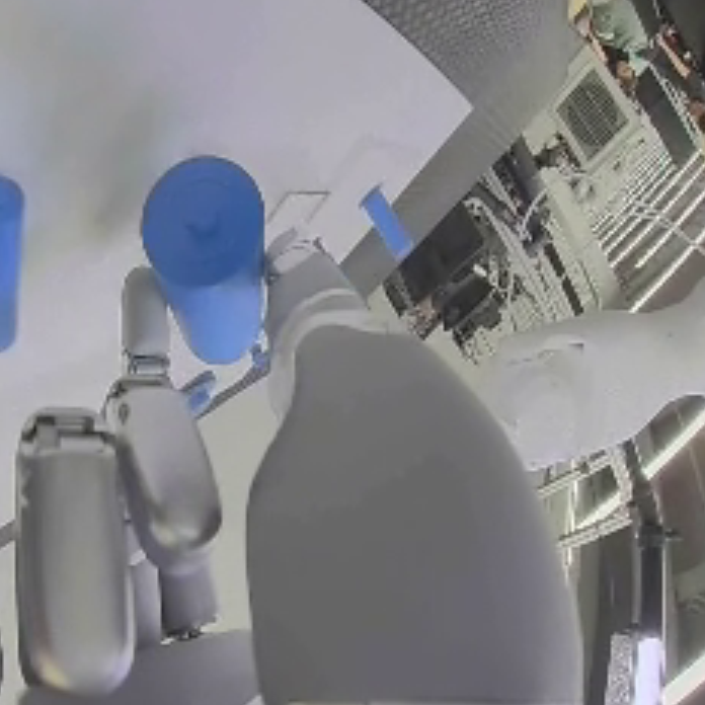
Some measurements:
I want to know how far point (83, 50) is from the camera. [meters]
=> It's 0.074 meters away.
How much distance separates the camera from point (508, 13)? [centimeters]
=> The depth is 24.4 centimeters.
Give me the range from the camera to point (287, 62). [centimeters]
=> Point (287, 62) sits about 13.7 centimeters away.
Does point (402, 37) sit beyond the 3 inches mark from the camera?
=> yep
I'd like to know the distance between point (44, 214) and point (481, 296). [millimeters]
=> My estimate is 1924 millimeters.
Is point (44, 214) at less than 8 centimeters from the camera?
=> nope
